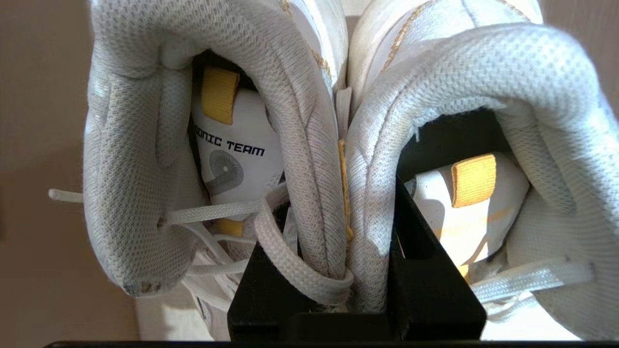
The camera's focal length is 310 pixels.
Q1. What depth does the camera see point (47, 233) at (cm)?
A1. 28.6 cm

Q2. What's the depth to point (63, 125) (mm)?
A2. 272 mm

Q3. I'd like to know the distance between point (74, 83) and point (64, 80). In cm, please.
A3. 0.9 cm

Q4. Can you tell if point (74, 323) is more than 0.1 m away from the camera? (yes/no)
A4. Yes

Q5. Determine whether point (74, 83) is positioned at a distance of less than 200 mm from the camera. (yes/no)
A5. No

